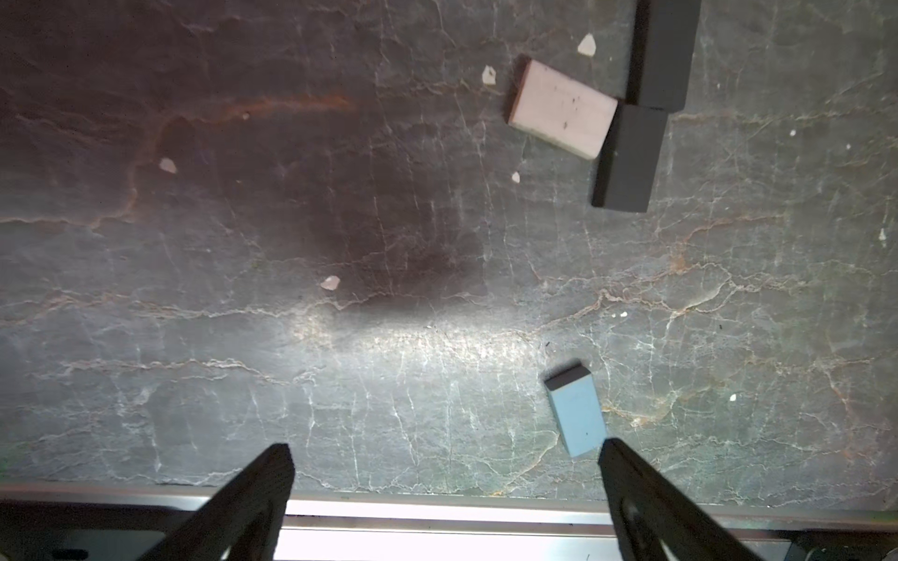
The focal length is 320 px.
Please estimate how far the blue-grey rectangular rubber eraser at [572, 388] lies ahead of the gripper tips along its pointing axis.
Answer:
Approx. 67 mm
Robot, how far are your fingertips from the white eraser at [559, 110]?
Answer:
Approx. 138 mm
Is the blue-grey rectangular rubber eraser at [572, 388] left or right of the gripper, and by how much?
Answer:
Right 70 mm
